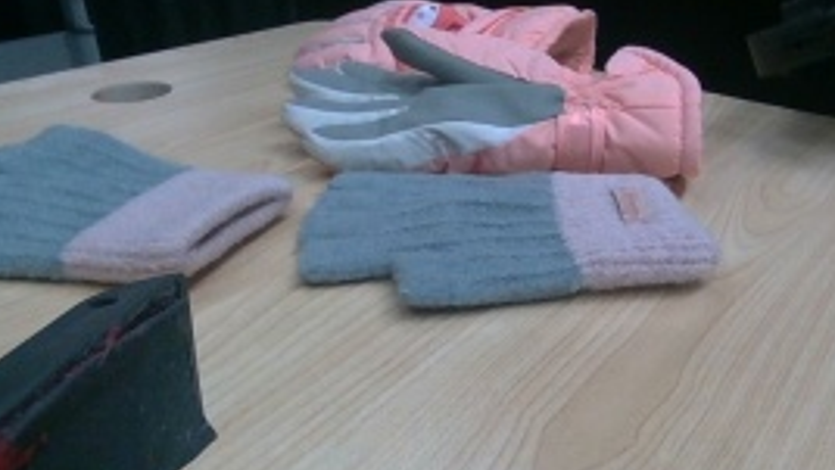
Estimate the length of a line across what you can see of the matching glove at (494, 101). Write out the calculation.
True size ≈ 20.8 cm
Edge pixels: (294, 97), (699, 107)
Apparent size = √((699 - 294)² + (107 - 97)²) = 405 px
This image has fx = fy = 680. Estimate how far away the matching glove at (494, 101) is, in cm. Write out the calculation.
Depth = focal length · true size / apparent size = 680 · 20.8 / 405 = 34.9 cm
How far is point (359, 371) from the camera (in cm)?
20.6
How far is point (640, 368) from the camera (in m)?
0.210
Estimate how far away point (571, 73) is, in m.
0.350
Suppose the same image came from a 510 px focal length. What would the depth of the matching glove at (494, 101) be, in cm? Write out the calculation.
Depth = focal length · true size / apparent size = 510 · 20.8 / 405 = 26.2 cm
